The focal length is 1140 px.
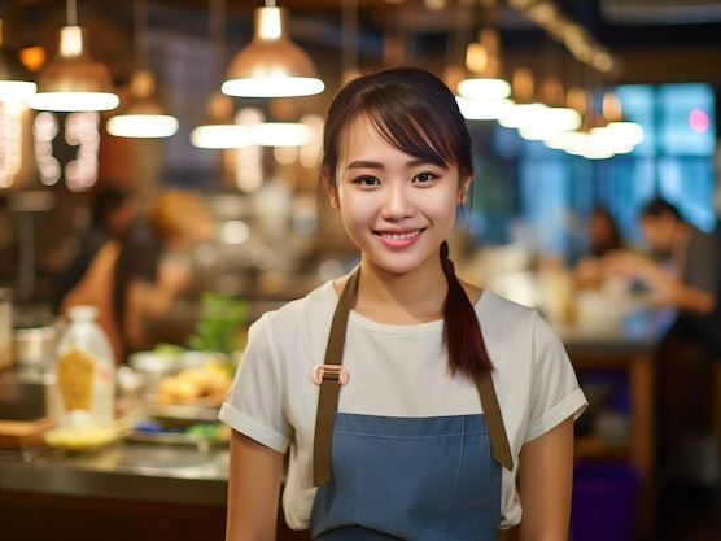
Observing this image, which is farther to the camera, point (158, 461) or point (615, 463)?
point (615, 463)

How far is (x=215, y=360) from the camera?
4.47 metres

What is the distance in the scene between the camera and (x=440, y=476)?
7.31ft

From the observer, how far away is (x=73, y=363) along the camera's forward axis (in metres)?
3.65

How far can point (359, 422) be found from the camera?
7.32ft

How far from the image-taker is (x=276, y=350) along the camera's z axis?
2.31 meters

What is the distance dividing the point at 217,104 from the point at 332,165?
13.3 feet

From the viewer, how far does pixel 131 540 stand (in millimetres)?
3585

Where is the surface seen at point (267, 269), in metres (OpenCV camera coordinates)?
(-0.87, -0.01, 10.61)

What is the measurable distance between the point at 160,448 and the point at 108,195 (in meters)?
3.65

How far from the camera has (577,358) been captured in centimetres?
679

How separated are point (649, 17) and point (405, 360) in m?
11.9

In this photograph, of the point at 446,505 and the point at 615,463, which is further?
the point at 615,463

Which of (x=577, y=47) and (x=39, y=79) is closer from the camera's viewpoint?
(x=39, y=79)

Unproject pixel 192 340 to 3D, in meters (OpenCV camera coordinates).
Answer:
(-0.72, 0.30, 4.85)

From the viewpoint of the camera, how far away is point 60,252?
9218 millimetres

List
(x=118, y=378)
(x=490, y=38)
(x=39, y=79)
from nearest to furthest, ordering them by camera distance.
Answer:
(x=39, y=79)
(x=118, y=378)
(x=490, y=38)

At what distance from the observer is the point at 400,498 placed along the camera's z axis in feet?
7.25

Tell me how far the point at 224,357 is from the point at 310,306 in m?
2.31

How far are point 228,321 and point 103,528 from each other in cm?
126

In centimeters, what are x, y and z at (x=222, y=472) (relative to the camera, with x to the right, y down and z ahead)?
(-40, 59, 332)

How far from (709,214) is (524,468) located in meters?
12.8

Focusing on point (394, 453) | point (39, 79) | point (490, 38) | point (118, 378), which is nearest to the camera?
point (394, 453)
